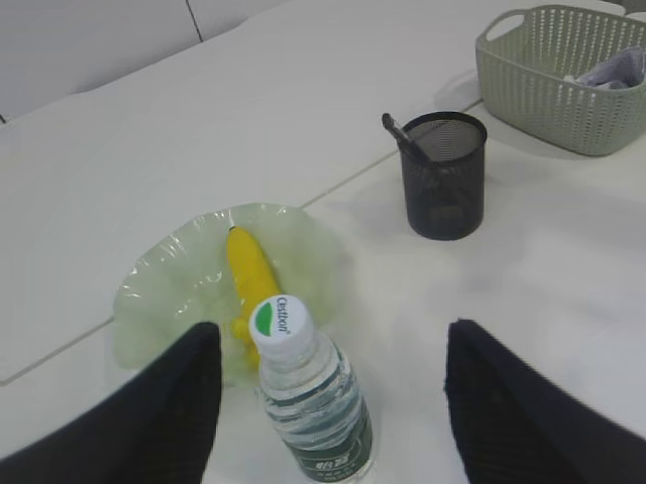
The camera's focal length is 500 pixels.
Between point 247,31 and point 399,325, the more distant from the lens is point 247,31.
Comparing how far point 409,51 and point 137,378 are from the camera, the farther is point 409,51.
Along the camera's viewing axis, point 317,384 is eleven inches out.
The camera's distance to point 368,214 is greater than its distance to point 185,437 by nineteen inches.
